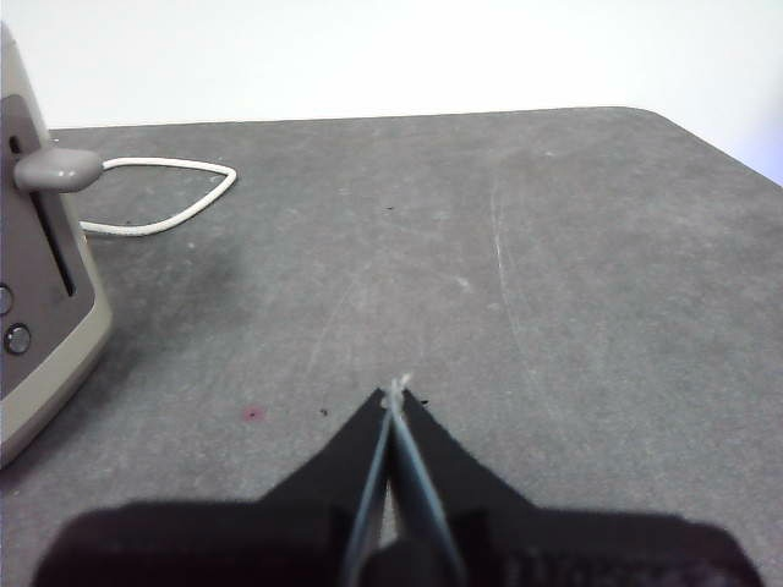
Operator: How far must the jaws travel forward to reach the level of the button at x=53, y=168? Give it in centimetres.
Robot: 13 cm
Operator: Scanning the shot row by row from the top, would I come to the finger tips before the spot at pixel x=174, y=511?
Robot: Yes
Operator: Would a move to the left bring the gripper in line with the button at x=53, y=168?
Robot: Yes
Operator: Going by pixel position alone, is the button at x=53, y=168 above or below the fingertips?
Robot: Above
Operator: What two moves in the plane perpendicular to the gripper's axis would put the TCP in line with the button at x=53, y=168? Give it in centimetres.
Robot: Left: 15 cm / up: 4 cm
